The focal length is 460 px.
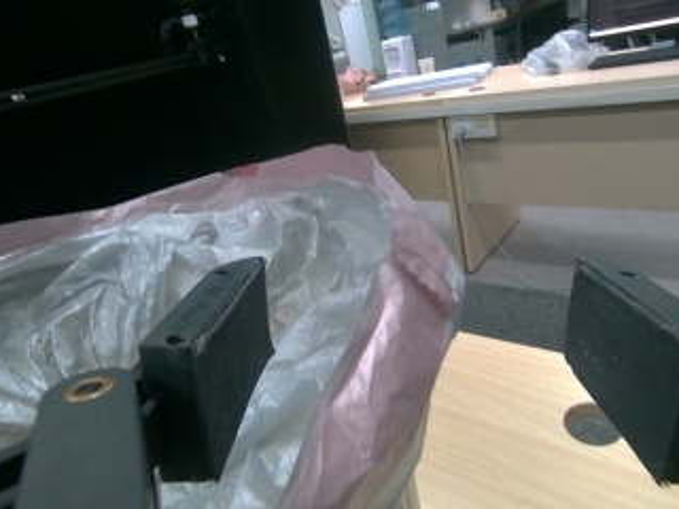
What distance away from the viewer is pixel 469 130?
5.213 feet

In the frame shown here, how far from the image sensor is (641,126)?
4.152 ft

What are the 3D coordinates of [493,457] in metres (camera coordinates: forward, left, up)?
(0.395, -0.136, -0.179)

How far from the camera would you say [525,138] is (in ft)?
4.91

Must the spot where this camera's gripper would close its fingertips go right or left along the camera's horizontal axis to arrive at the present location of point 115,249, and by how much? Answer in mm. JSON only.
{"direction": "left", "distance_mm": 135}

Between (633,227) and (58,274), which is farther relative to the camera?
(633,227)

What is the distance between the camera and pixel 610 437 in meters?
0.38

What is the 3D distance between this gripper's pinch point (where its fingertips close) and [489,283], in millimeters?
1767

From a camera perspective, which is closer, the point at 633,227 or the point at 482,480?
the point at 482,480

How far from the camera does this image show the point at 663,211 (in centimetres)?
134.4

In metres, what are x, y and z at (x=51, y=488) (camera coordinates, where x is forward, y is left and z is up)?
(0.051, 0.030, -0.025)

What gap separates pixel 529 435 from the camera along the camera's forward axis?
1.326 feet

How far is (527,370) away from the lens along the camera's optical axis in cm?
47.3

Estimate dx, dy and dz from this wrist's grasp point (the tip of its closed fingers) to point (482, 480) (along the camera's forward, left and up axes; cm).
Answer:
(26.8, -10.4, -18.5)

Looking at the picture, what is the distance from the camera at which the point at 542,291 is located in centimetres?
163.7

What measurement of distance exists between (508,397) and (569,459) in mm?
85

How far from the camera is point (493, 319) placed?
61.86 inches

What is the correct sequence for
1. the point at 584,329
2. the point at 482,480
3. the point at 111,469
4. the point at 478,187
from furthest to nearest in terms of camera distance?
the point at 478,187, the point at 482,480, the point at 584,329, the point at 111,469

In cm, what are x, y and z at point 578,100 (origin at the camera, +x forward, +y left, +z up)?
(132.5, -71.6, 46.1)

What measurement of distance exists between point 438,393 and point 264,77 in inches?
47.82

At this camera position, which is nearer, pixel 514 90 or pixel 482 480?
pixel 482 480

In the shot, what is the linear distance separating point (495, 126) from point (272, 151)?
75.3 centimetres

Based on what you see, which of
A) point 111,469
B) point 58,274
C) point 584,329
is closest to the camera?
point 111,469

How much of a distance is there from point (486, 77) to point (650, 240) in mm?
923

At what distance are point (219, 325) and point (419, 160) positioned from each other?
5.832ft

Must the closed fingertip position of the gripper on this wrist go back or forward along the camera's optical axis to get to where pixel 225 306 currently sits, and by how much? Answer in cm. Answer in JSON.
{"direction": "back", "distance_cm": 2.9}

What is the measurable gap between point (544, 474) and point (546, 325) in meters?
1.22
